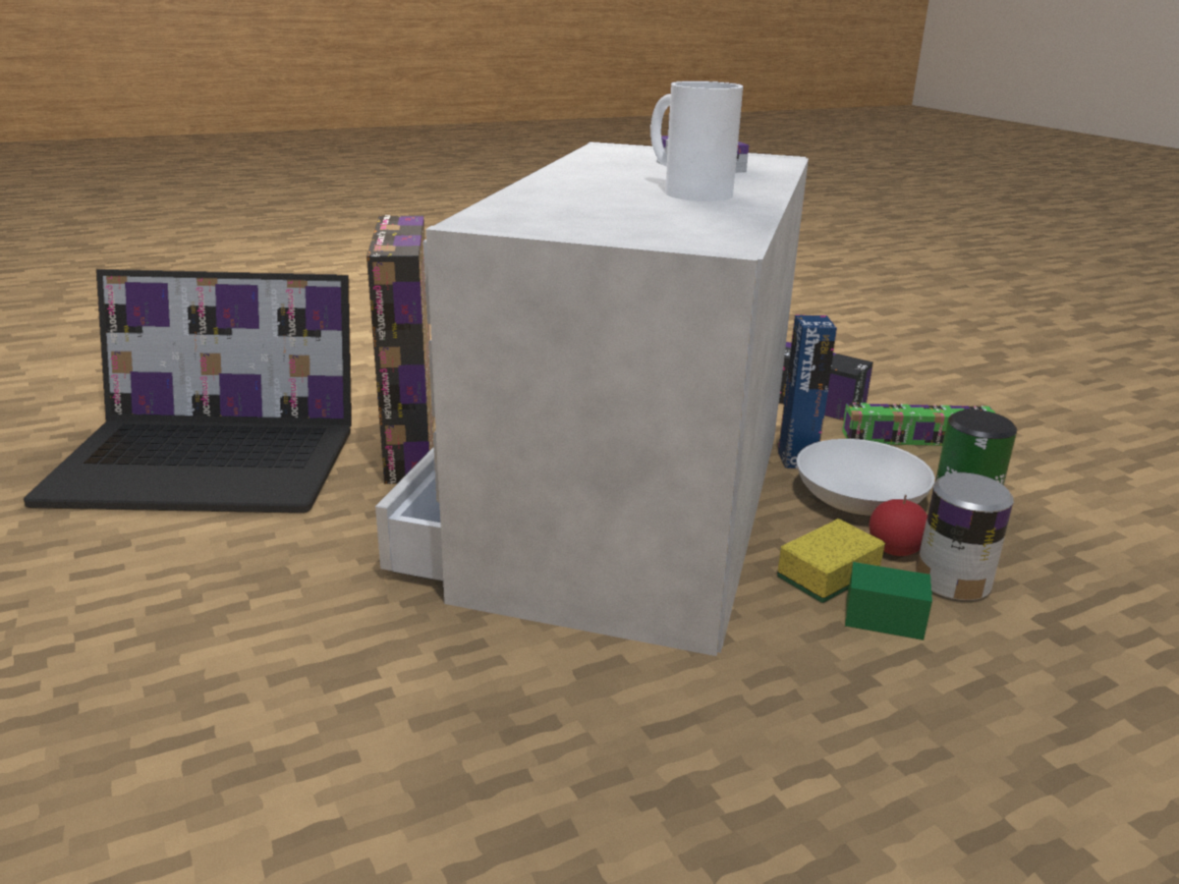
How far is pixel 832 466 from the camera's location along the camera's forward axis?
118.1cm

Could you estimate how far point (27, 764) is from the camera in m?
0.73

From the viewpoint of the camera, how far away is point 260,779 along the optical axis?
0.72 metres

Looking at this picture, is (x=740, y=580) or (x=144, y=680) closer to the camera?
(x=144, y=680)

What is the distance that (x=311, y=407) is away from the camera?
1.25m

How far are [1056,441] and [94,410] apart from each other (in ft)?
4.31

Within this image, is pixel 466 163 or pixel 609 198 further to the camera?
pixel 466 163

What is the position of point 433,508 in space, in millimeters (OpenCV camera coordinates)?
(-165, 70, 1015)

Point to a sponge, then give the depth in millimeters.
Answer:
(827, 559), 947 millimeters

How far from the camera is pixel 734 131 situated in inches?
34.63

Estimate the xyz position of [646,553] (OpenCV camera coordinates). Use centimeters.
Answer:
(5.1, 9.8, 84.1)

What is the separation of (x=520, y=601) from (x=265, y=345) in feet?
1.85

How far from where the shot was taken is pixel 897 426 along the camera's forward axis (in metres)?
1.26

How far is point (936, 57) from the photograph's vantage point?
4.77m

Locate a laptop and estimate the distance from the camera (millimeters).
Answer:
(213,394), 1251 millimeters

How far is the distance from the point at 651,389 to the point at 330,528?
0.45 meters

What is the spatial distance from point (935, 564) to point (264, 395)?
33.33 inches

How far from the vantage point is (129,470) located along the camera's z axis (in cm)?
113.1
